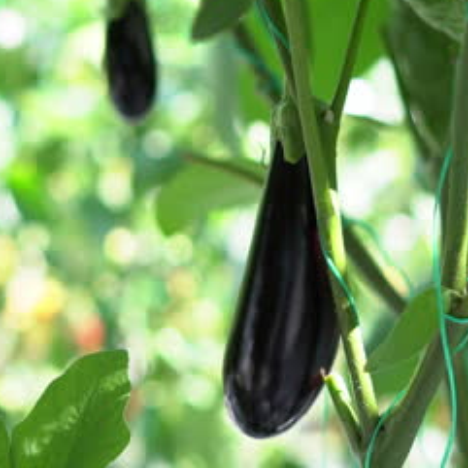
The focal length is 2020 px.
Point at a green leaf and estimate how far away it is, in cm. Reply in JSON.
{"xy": [424, 68], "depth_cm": 155.0}
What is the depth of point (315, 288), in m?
1.200
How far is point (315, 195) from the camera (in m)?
1.186
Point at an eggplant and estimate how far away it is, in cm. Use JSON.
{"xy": [282, 311], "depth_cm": 119.0}
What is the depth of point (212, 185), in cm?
179.8
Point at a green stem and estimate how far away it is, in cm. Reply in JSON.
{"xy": [327, 206], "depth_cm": 118.8}
